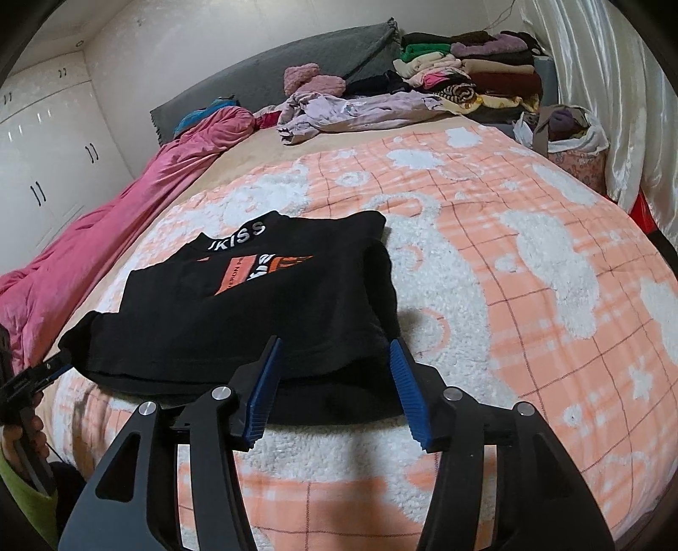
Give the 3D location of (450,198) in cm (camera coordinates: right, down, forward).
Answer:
(14.7, -10.3, 30.3)

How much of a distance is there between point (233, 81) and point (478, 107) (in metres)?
1.756

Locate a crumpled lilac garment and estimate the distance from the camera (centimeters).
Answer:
(346, 109), 81.7 centimeters

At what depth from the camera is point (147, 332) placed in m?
0.235

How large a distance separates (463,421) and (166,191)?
1.053 metres

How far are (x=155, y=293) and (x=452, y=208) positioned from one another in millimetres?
396

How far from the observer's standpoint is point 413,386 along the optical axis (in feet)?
0.268

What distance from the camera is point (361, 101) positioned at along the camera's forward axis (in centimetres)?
109.7

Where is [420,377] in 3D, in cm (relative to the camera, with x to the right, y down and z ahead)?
(3.0, 3.5, 8.5)

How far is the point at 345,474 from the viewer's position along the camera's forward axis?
0.418 ft

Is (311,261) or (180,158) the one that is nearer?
(311,261)

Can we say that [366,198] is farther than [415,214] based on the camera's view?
Yes

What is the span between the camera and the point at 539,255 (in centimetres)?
19.5

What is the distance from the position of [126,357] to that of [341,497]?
0.257m

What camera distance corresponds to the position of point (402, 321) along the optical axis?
19.3 centimetres

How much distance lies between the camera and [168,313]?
25.1 cm

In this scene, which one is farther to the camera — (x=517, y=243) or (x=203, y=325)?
(x=517, y=243)

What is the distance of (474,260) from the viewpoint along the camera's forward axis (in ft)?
0.706
